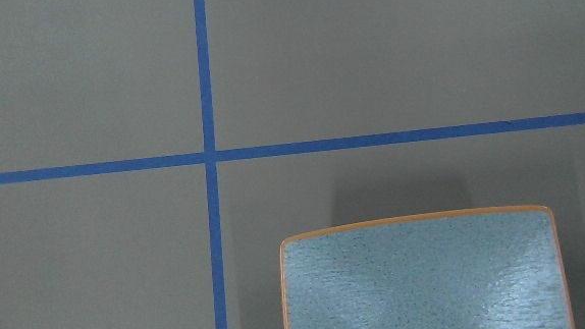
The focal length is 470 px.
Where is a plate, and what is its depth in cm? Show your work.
Position in the image: (428, 299)
Endpoints: (282, 306), (569, 295)
Span in the image = sqrt((569 - 282)^2 + (306 - 295)^2) = 287 px
Physical span ≈ 21.1 cm
Depth = focal length * physical span / span in the image = 470 * 21.1 / 287 = 34.6 cm
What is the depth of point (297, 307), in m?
0.35
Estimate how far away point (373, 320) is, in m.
0.35
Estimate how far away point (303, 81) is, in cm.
43.6
